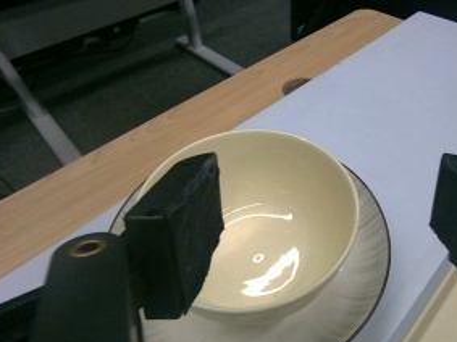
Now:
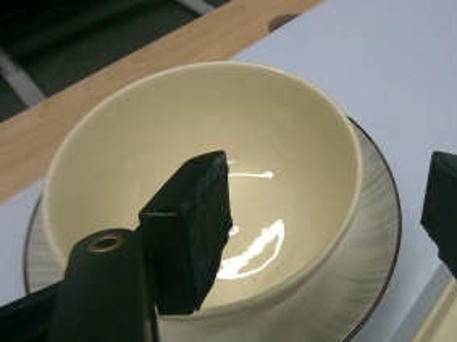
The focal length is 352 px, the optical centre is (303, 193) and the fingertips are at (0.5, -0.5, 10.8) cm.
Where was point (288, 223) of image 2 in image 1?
[302, 253]
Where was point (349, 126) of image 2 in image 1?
[348, 177]
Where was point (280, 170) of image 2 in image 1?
[296, 211]
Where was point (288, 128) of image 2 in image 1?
[303, 179]
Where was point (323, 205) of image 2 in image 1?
[330, 238]
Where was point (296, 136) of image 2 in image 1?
[309, 185]
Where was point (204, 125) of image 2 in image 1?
[238, 176]
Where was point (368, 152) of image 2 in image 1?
[365, 198]
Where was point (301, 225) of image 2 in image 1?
[312, 254]
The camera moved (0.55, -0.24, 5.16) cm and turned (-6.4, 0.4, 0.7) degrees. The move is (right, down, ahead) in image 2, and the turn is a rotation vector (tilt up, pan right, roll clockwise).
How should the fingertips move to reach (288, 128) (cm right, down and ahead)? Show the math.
In image 1: (303, 179)
Lens distortion: small
Corrected for the turn = (303, 179) rotated by (6.4, -0.4, -0.7) degrees = (300, 139)
Parallax in x = 300 - 288 = 12 px
Pixels from centre = 300 - 303 = -3 px
Depth = (focal length * move right - pixels from centre * move ahead) / parallax = (352 * 0.55 - (-3) * 5.16) / 12 = (193.6 - (-15.48)) / 12 = 209.08 / 12 = 17.4 cm
Right of the camera = (x - centre x) * depth / focal length = (288 - 303) * 17.4 / 352 = -0.7 cm
Down from the camera = (y - centre y) * depth / focal length = (128 - 193) * 17.4 / 352 = -3.2 cm
Offset = (right, down, depth) - fingertips = (-0.7, -3.2, 17.4) - (0.5, -0.5, 10.8) = (-1.2, -2.7, 6.6) cm
Between the fingers? no
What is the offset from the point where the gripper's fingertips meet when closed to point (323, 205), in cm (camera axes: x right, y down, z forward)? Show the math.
In image 1: (330, 238)
Lens distortion: small
Corrected for the turn = (330, 238) rotated by (6.4, -0.4, -0.7) degrees = (328, 198)
Parallax in y = 198 - 205 = -7 px, too small to triangulate
Depth ~ 17.2 cm
Right of the camera = (x - centre x) * depth / focal length = (323 - 303) * 17.2 / 352 = 1.0 cm
Down from the camera = (y - centre y) * depth / focal length = (205 - 193) * 17.2 / 352 = 0.6 cm
Offset = (right, down, depth) - fingertips = (1.0, 0.6, 17.2) - (0.5, -0.5, 10.8) = (0.5, 1.1, 6.4) cm
Between the fingers? no
